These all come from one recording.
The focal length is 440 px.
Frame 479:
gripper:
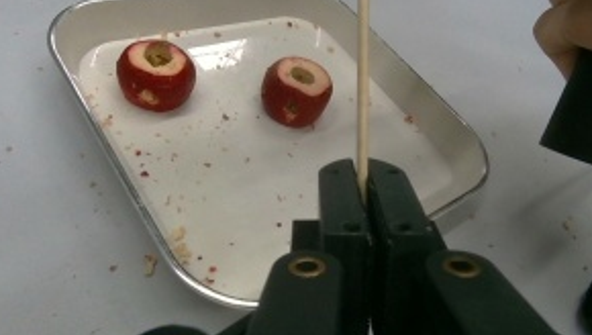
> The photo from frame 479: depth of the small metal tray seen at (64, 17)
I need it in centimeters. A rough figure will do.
17 centimeters
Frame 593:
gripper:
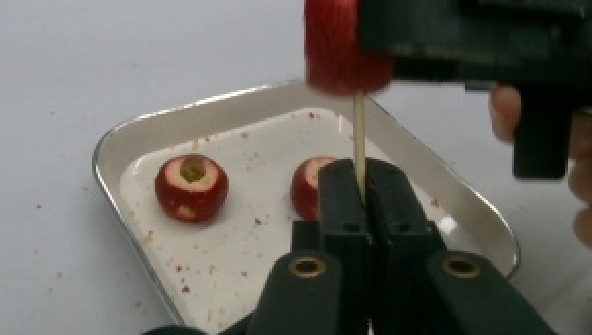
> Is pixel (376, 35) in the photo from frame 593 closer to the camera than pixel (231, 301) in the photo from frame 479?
Yes
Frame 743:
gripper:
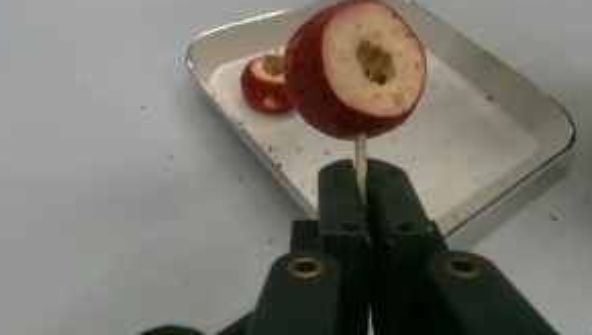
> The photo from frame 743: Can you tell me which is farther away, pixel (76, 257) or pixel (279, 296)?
Pixel (76, 257)
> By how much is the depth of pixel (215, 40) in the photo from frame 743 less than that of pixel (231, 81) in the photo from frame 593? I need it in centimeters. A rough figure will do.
5 centimeters
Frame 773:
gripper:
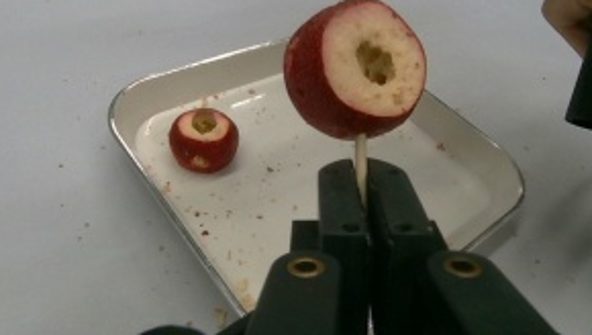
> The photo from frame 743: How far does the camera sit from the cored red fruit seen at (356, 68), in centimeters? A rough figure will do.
8 centimeters
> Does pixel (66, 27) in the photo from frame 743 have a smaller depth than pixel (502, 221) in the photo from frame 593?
No
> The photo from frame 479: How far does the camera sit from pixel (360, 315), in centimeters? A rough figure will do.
8 centimeters
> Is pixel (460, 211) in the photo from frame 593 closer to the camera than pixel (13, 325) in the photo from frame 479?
No
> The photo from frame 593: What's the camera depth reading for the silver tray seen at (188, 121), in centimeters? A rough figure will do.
22 centimeters
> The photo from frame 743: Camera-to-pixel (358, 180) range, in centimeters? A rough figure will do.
9 centimeters
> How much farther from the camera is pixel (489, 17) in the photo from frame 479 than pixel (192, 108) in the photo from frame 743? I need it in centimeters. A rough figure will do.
13 centimeters
